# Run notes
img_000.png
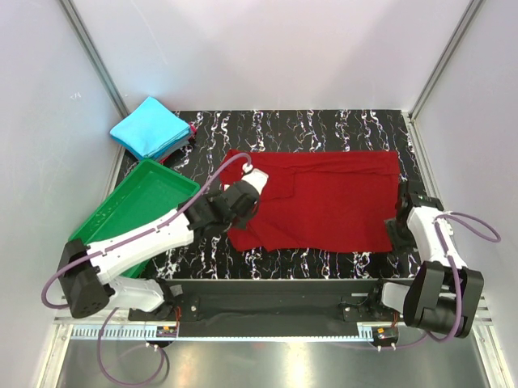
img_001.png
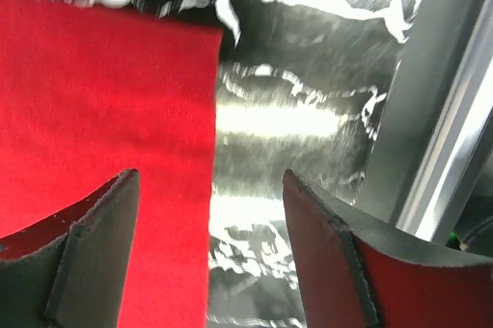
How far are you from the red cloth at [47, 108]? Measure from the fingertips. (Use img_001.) 9.2 cm
